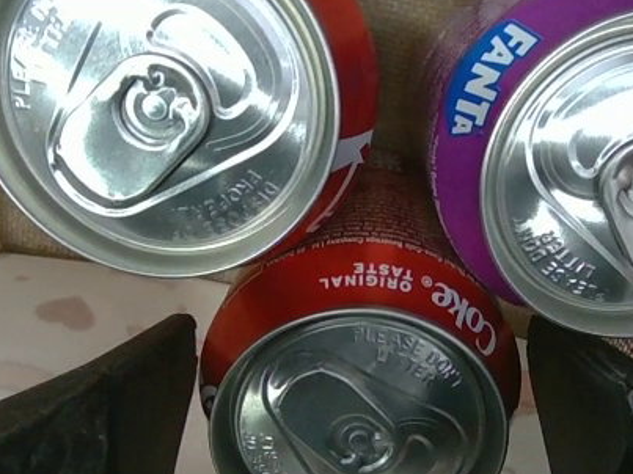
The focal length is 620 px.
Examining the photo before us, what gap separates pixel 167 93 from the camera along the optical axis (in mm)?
92

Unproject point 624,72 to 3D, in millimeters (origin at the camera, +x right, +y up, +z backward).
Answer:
(47, 25, -90)

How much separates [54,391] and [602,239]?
0.297 ft

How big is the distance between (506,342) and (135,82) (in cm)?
7.6

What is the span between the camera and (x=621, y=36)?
8.9cm

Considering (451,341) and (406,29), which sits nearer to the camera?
(451,341)

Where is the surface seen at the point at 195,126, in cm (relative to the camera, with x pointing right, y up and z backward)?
(-1.7, 1.6, -9.3)

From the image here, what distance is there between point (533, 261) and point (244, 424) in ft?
0.186

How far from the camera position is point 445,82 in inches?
4.15

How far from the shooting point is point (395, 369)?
103mm

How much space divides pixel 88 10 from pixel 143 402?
6.7 cm

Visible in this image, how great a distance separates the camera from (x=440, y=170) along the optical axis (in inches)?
4.01

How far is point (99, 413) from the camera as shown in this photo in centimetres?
10.0

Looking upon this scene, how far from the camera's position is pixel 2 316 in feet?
0.605

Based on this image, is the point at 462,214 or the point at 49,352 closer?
the point at 462,214

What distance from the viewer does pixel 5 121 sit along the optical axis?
9.5 centimetres

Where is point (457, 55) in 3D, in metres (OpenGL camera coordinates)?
(0.025, 0.032, -0.107)

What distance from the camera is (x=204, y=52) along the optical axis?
9.1cm

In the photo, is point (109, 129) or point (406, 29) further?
point (406, 29)

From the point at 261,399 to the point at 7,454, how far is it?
40 mm

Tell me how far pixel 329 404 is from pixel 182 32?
0.062 m
